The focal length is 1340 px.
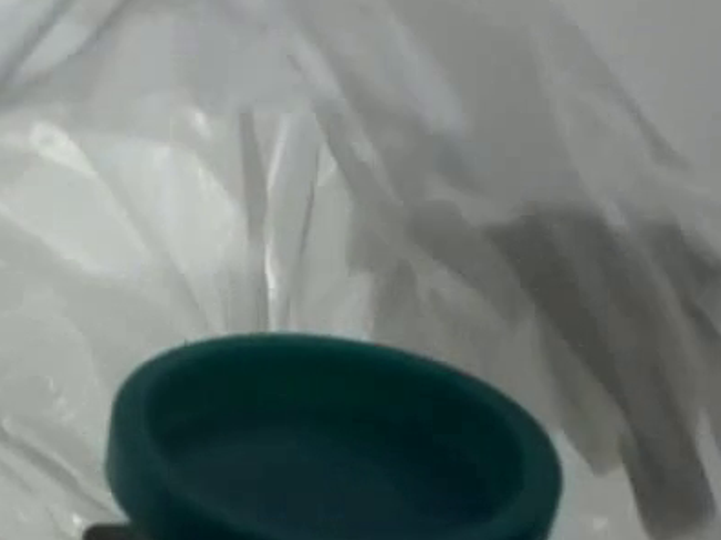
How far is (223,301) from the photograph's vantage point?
25.6cm

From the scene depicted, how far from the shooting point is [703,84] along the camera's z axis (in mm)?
281

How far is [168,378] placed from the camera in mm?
165

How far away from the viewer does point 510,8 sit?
26.0cm

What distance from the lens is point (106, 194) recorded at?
251 mm

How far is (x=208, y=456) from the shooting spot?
0.520ft

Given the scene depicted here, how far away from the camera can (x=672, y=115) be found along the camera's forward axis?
282 mm

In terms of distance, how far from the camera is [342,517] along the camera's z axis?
0.495ft

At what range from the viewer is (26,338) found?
25.3 cm
